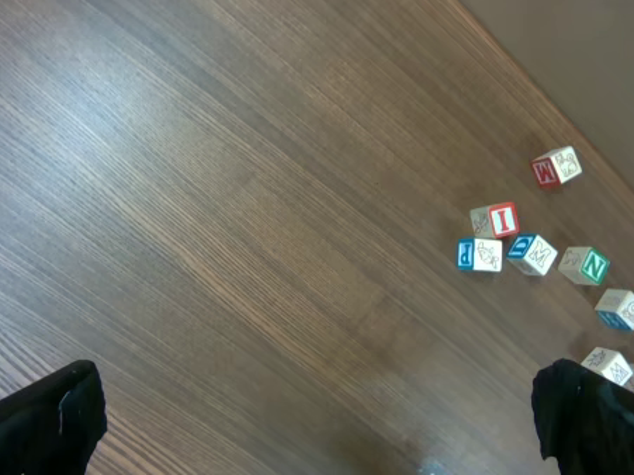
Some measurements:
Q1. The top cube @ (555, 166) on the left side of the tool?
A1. No.

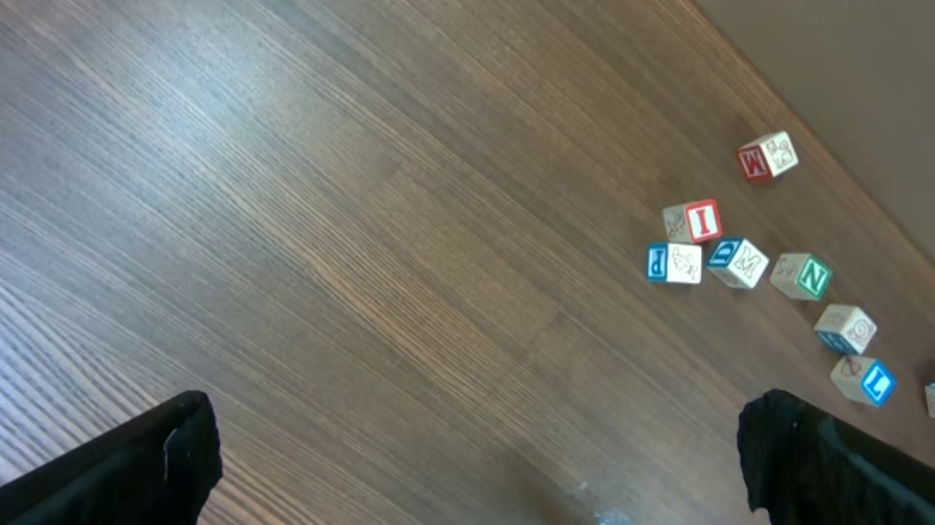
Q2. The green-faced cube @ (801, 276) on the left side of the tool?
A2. No.

